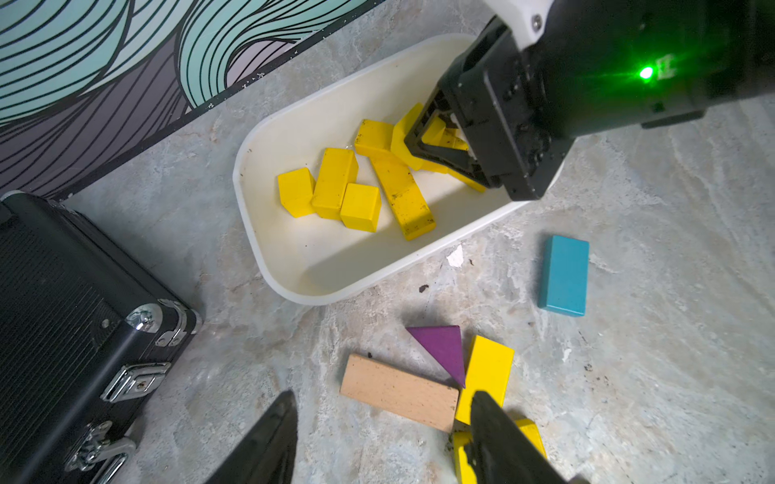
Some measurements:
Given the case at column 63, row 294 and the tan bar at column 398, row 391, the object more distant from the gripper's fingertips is the case.
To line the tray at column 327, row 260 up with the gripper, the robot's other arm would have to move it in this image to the right.
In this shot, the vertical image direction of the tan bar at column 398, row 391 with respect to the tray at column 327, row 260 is down.
